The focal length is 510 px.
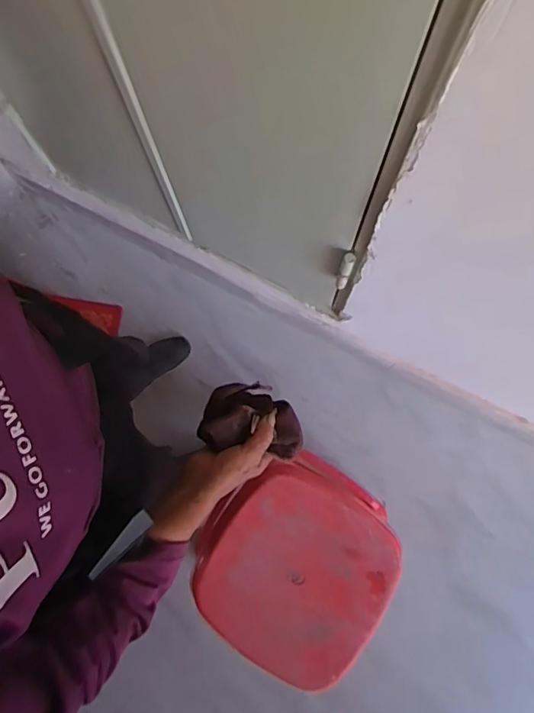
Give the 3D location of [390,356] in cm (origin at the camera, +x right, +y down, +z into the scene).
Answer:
(31.1, 0.1, 129.4)

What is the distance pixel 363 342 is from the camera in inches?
50.98

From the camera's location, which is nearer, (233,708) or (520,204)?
(520,204)

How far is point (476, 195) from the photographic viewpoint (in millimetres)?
998

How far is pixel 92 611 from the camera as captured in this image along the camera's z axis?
0.408 meters

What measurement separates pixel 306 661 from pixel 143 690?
0.672 metres

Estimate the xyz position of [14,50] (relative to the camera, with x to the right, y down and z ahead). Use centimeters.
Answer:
(-42.2, -51.0, 85.6)

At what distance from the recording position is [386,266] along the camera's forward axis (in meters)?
1.125

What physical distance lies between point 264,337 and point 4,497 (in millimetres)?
1173

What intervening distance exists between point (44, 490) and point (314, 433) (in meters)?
1.197

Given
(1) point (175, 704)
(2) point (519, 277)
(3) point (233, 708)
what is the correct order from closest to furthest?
(2) point (519, 277), (3) point (233, 708), (1) point (175, 704)

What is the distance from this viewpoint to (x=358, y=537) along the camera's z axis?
824mm

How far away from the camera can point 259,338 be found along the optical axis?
1452 millimetres

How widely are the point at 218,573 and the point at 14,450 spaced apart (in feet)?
1.894

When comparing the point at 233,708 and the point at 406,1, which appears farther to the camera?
the point at 233,708

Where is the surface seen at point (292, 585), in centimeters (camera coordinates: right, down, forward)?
(4.1, 36.7, 82.2)

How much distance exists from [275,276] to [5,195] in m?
0.785

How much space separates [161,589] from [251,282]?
2.923 ft

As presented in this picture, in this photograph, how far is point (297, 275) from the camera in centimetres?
108.6

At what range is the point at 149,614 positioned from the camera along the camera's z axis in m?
0.445

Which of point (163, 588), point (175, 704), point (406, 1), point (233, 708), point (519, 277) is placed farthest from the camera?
point (175, 704)

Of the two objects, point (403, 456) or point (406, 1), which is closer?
point (406, 1)

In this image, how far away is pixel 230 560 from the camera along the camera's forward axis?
80.2cm
